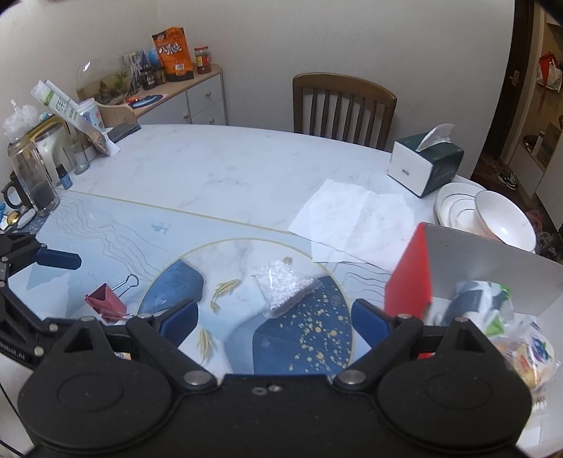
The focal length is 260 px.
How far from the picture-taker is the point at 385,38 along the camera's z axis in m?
0.742

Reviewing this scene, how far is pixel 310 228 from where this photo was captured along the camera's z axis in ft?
1.181

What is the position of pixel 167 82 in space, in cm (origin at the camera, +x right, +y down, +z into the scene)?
(-48.0, -69.7, 93.5)

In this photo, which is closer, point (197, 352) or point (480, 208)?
point (197, 352)

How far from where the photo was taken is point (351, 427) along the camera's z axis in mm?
40

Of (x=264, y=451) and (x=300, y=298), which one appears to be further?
(x=300, y=298)

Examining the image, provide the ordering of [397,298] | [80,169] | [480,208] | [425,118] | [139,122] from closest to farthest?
1. [397,298]
2. [480,208]
3. [80,169]
4. [139,122]
5. [425,118]

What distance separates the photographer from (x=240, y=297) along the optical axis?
11.44 inches

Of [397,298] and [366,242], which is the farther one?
[366,242]

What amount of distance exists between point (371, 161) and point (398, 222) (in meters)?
0.176

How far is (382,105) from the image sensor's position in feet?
2.969

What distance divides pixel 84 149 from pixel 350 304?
0.674m

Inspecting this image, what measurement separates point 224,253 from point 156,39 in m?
1.104

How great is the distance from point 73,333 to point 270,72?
122.6cm

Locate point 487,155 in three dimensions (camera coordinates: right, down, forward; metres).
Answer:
(2.366, -0.956, 2.098)

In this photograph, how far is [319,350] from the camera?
0.248 m

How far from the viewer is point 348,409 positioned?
0.146ft

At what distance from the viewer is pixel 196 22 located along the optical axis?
0.866 m

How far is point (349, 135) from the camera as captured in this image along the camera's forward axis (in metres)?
1.095

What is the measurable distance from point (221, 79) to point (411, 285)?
1.247 metres

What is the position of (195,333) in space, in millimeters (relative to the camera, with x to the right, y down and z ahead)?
(-87, 99, 260)

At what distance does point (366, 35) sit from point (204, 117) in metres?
0.781

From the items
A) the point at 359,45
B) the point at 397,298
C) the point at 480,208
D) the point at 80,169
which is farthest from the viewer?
the point at 359,45
